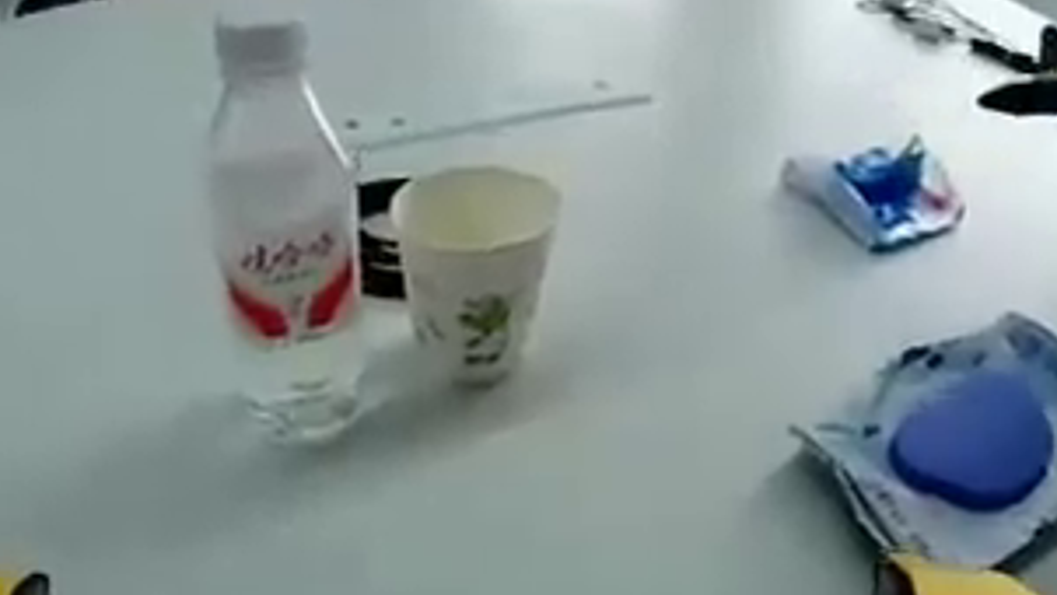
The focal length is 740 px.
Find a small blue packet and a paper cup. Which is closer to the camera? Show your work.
Small blue packet: pixel (894, 197), depth ≈ 47.5 cm
Paper cup: pixel (474, 222), depth ≈ 32.7 cm
Compare the depths: 32.7 < 47.5
Closer to the camera: paper cup
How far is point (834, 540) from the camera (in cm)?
26.0
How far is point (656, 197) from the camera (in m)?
0.48
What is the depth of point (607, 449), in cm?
30.6
